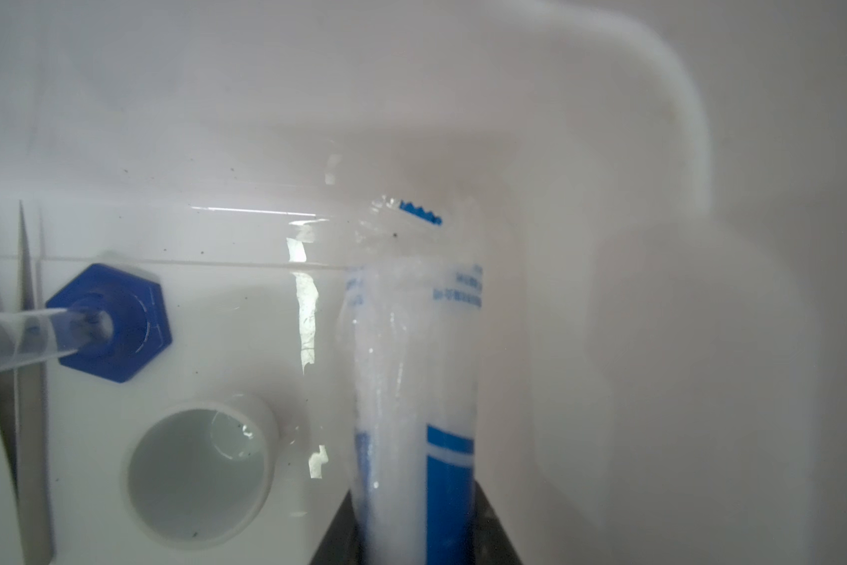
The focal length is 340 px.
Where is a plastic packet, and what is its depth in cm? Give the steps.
Pixel: (398, 467)
Edge pixels: (356, 396), (476, 399)
Size in pixels = sqrt((476 - 356)^2 + (399 - 396)^2) = 120 px
Physical size ≈ 2.7 cm
Depth = focal length * physical size / size in pixels = 340 * 2.7 / 120 = 7.7 cm
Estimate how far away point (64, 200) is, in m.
0.131
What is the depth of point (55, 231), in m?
0.131
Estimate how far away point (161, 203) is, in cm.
13.6
